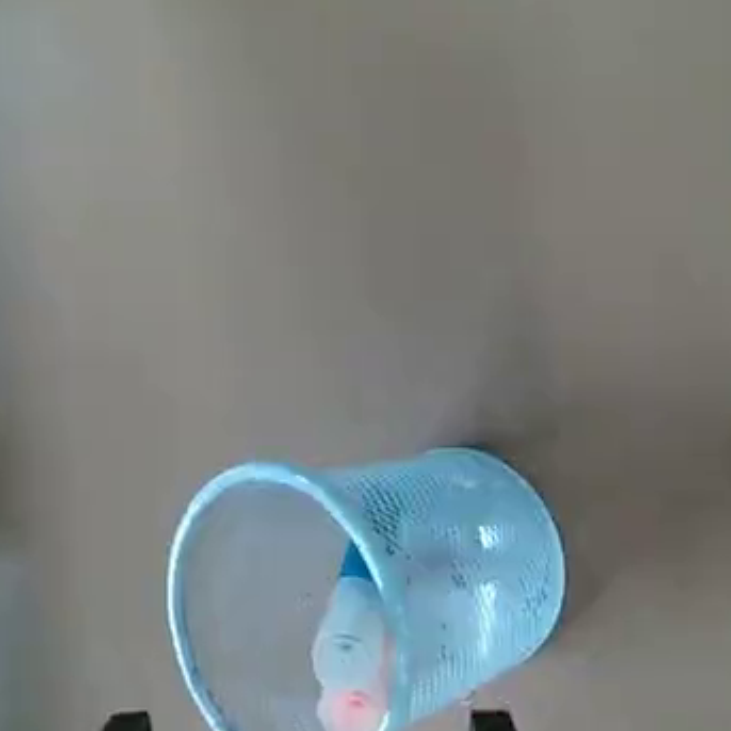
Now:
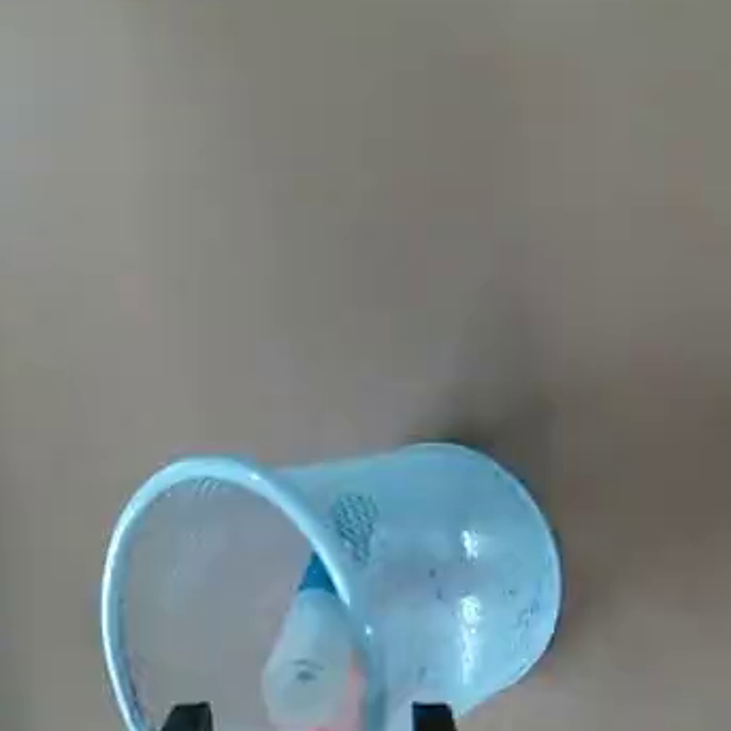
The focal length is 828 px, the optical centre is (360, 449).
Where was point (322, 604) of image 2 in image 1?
[360, 588]
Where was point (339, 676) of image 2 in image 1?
[374, 649]
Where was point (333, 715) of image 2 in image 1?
[368, 680]
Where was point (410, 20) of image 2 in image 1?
[441, 65]
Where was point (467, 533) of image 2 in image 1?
[483, 528]
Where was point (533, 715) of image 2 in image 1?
[538, 688]
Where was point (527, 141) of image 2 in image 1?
[543, 181]
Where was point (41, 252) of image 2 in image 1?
[98, 258]
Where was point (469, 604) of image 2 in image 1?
[487, 590]
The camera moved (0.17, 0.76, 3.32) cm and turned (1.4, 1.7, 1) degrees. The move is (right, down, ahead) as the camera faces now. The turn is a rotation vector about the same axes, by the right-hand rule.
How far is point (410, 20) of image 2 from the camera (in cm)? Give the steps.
In image 1: (441, 65)
Lens distortion: small
Corrected for the turn = (441, 65) rotated by (-1.4, -1.7, -1) degrees = (409, 89)
Shift in y = 89 − 20 = 69 px
Pixels from centre = 89 − 449 = -360 px
Depth = (focal length × move down − pixels from centre × move ahead) / shift = (828 × 0.76 − (-360) × 3.32) / 69 = (629.28 − (-1195.2)) / 69 = 1824.48 / 69 = 26.4 cm
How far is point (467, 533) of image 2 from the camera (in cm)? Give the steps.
In image 1: (483, 528)
Lens distortion: small
Corrected for the turn = (483, 528) rotated by (-1.4, -1.7, -1) degrees = (460, 546)
Shift in y = 546 − 533 = 13 px
Pixels from centre = 546 − 449 = 97 px
Depth = (focal length × move down − pixels from centre × move ahead) / shift = (828 × 0.76 − 97 × 3.32) / 13 = (629.28 − 322.04) / 13 = 307.24 / 13 = 23.6 cm
